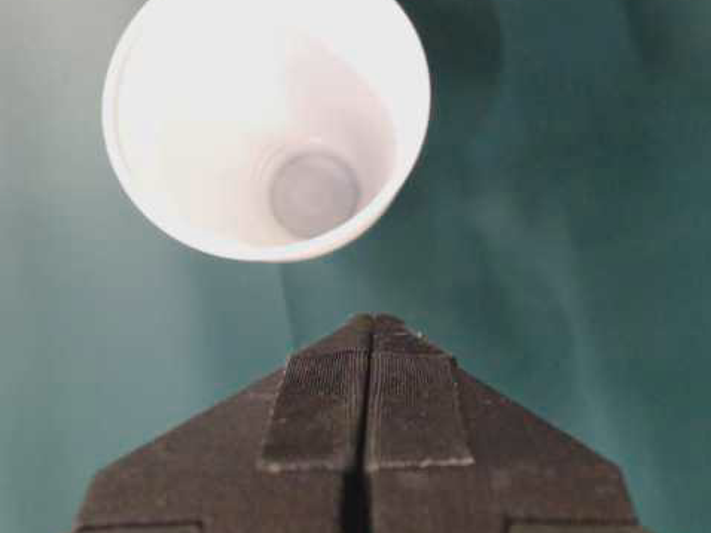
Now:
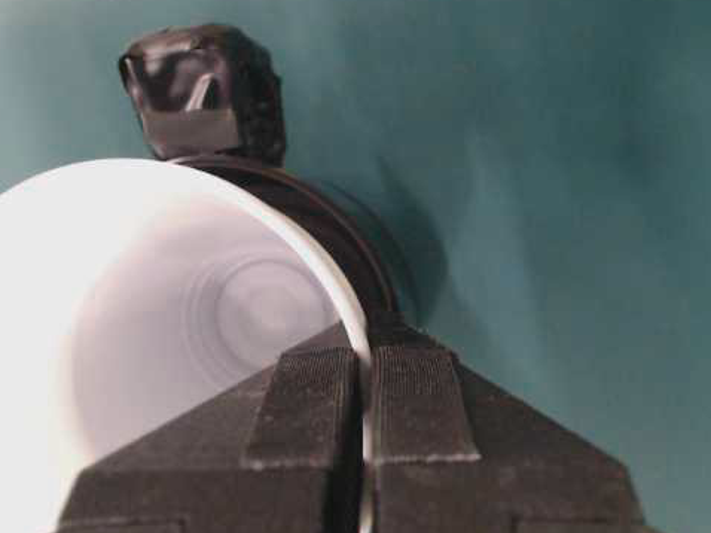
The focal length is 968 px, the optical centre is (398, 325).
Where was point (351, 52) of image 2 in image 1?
out of view
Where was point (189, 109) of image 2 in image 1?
out of view
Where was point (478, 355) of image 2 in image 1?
out of view
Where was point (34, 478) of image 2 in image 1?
out of view
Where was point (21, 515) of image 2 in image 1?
out of view
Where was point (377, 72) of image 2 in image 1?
out of view
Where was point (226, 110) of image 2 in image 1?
out of view
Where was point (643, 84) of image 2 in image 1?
out of view
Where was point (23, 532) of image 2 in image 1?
out of view
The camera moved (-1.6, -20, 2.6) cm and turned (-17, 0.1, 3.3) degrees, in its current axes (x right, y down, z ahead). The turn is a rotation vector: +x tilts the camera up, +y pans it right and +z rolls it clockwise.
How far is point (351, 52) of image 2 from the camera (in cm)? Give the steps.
In image 1: out of view, so can't triangulate
Estimated depth ≈ 23.1 cm
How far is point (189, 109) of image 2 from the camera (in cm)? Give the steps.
In image 1: out of view, so can't triangulate
Estimated depth ≈ 17.5 cm
